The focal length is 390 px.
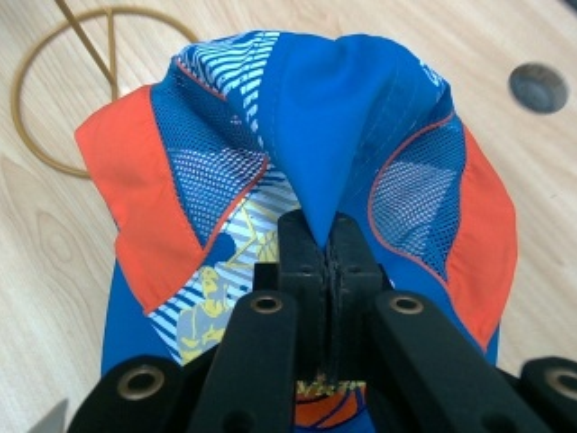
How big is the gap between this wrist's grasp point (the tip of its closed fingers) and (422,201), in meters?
0.055

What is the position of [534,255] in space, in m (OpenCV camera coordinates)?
(0.180, 0.028, 0.288)

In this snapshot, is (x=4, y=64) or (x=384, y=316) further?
(x=4, y=64)

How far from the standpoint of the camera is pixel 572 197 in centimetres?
30.3

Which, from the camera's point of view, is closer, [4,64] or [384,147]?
[384,147]

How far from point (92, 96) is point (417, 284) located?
0.293m

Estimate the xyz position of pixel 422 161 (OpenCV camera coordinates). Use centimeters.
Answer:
(5.1, -2.1, 14.9)

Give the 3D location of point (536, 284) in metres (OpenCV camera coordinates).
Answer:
(0.177, 0.048, 0.282)

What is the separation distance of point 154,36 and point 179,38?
22mm

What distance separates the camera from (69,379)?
9.82 inches

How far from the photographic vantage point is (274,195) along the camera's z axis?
13.4 cm

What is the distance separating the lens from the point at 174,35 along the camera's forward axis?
0.331m

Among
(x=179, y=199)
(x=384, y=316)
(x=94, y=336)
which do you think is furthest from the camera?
(x=94, y=336)

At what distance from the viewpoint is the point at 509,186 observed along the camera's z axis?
0.994ft

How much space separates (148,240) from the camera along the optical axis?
14.1 centimetres

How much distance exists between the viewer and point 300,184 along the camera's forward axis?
0.340 ft

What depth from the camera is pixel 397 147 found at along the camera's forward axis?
0.144 meters

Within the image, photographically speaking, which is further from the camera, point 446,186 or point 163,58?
point 163,58

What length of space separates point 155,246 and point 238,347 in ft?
0.291

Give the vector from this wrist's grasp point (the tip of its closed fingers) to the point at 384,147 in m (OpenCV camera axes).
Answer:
(0.028, -0.031, 0.027)

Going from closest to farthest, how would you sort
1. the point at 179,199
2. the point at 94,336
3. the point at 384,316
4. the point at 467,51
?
the point at 384,316 → the point at 179,199 → the point at 94,336 → the point at 467,51

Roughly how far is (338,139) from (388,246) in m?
0.047

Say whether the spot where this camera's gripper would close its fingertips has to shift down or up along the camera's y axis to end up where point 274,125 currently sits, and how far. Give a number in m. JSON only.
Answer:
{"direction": "up", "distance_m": 0.033}

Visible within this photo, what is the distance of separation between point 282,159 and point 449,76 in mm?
280

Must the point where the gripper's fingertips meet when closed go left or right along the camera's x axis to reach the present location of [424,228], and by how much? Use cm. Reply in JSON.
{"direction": "right", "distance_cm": 4.2}

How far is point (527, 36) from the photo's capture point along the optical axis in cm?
34.5

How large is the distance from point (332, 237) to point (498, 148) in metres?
0.272
